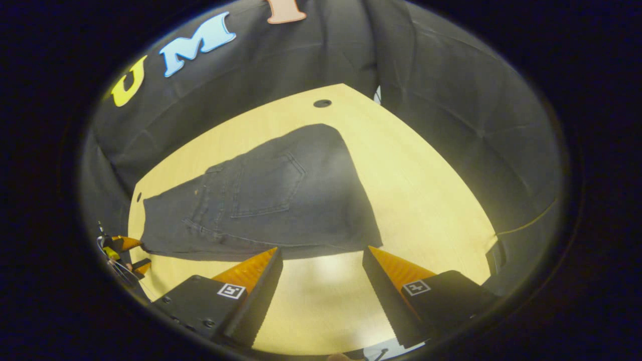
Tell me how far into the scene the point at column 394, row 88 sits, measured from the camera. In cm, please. 48.8
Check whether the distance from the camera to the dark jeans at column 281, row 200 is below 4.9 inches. nope
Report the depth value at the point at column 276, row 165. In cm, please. 25.2
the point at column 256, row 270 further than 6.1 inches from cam nope
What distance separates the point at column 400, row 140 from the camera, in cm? 30.9
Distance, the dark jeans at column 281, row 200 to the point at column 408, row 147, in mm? 276
